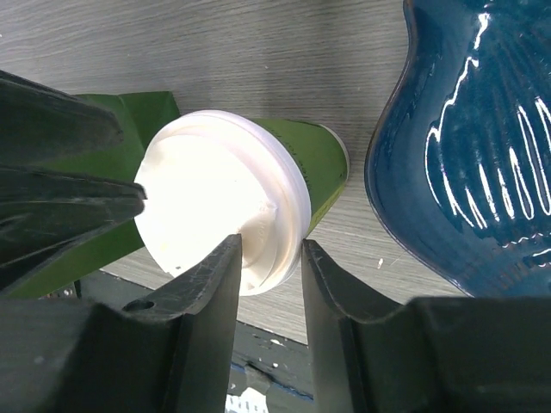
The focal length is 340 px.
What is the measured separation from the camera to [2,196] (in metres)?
0.088

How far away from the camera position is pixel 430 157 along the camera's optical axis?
189mm

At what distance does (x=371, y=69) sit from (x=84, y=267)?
215 millimetres

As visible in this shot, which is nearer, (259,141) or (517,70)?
(259,141)

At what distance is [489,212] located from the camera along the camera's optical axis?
187 millimetres

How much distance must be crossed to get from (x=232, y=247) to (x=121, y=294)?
0.366 metres

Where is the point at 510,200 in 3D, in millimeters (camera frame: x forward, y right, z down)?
(182, 128, -3)

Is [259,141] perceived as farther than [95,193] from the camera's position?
Yes

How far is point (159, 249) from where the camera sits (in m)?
0.167

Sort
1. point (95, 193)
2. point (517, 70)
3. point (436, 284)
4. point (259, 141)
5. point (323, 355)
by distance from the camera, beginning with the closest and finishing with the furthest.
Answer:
1. point (323, 355)
2. point (95, 193)
3. point (259, 141)
4. point (517, 70)
5. point (436, 284)

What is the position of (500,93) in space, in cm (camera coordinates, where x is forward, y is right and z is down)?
(17.3, 11.6, -5.8)

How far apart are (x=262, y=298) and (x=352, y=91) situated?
19.5 centimetres

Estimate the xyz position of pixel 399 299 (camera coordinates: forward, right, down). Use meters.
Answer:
(0.246, 0.089, 0.069)

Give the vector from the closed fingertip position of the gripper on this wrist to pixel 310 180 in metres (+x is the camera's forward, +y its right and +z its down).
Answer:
(0.009, 0.019, -0.030)

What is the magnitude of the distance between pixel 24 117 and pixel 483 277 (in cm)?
22.7

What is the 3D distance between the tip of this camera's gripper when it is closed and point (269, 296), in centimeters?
17.0

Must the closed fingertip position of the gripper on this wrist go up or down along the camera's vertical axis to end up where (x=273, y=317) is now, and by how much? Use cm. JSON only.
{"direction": "down", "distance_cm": 8.5}

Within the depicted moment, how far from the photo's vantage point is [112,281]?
1.413 ft

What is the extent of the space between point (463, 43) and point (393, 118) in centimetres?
4.8

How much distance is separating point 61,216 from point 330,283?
85 mm

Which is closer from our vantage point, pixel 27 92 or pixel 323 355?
pixel 323 355

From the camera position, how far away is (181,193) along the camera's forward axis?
0.150 metres

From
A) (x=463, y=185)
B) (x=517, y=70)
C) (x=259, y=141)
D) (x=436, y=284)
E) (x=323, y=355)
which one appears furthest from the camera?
(x=436, y=284)

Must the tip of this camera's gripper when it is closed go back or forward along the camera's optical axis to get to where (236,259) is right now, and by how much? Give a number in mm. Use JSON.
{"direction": "back", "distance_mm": 28}

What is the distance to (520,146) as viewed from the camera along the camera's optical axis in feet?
0.576

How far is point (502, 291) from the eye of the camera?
18.7 cm

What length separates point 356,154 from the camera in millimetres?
229
